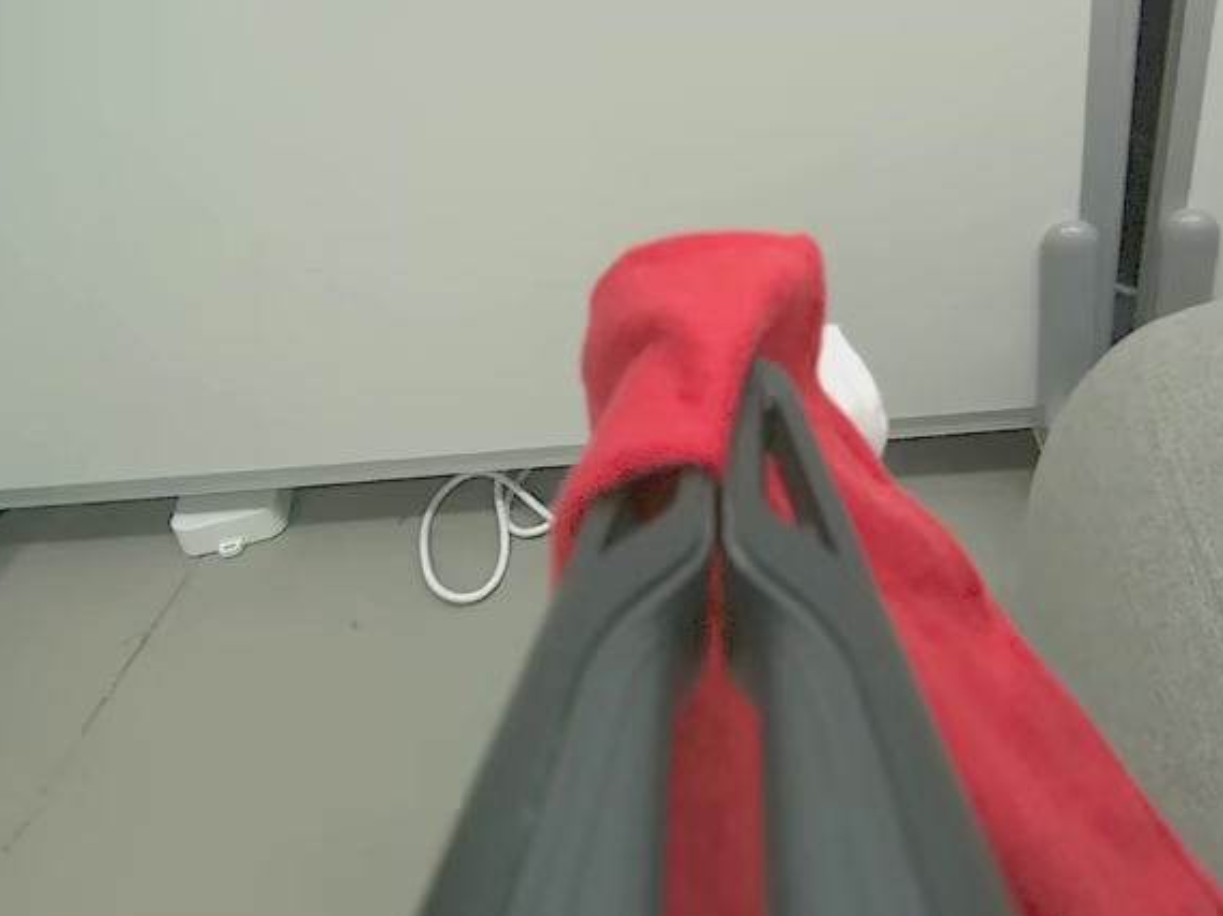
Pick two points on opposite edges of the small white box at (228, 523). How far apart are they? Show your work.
Real span ≈ 9.9 cm
Endpoints: (173, 528), (289, 519)
Apparent span = √((289 − 173)² + (528 − 519)²) = 116 px
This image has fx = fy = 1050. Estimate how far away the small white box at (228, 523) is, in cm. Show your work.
Distance = focal length × real span / apparent span = 1050 × 9.9 / 116 = 89.6 cm
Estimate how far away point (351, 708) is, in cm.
76.2
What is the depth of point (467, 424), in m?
0.845
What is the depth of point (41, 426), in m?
0.862
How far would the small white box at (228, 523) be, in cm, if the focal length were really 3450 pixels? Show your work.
Distance = focal length × real span / apparent span = 3450 × 9.9 / 116 = 294.4 cm
